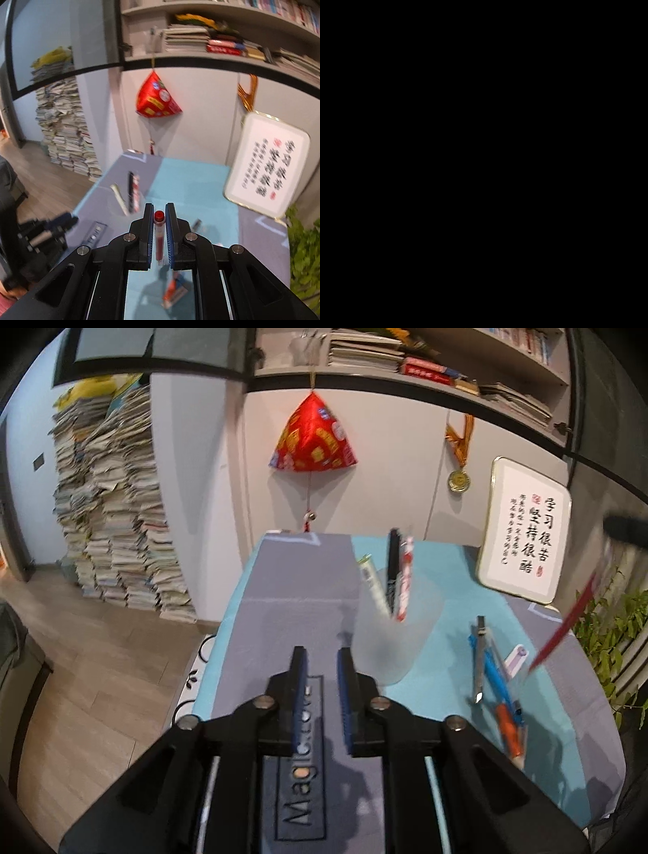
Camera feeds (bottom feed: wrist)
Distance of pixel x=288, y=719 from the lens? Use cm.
7.1cm

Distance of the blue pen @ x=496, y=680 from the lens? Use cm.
21.9cm

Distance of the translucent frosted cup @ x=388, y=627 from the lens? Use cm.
18.6cm

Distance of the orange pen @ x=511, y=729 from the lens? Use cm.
16.6cm

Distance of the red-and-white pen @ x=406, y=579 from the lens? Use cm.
22.2cm

